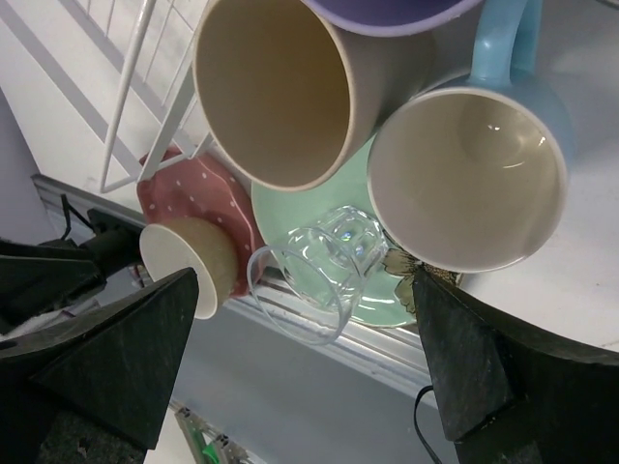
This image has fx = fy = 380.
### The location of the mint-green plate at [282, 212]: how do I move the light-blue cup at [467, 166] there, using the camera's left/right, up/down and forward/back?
left: 12.6 centimetres, then down: 2.3 centimetres, then forward: 12.3 centimetres

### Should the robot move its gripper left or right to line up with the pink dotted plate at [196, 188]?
left

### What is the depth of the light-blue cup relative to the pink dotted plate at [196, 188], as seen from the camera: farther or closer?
closer

